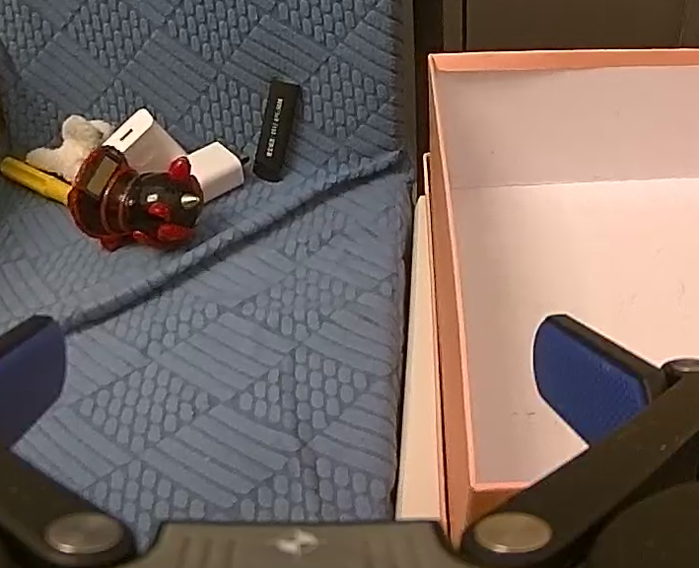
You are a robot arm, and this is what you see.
> distance camera pixel [422, 500]
Reply in plain English.
It's about 0.373 m away.
> How long would a straight line from pixel [154, 58] to pixel [589, 289] be? Reply in plain English.
Best guess: 0.373 m.
> How far does the camera sit from pixel [168, 501]? Reply in plain English.
Somewhere near 0.378 m.
> I'd like the distance from the camera to pixel [182, 250]. Reply in plain English.
The depth is 0.514 m.
> what's the real distance pixel [168, 501] to pixel [629, 239]
Reply in plain English.
About 0.359 m, straight-line.
> Checking: how far is pixel [422, 500] from pixel [182, 250]? Reply in plain English.
Looks like 0.255 m.
> Pixel [340, 248] — depth? Reply in plain English.
0.512 m from the camera.
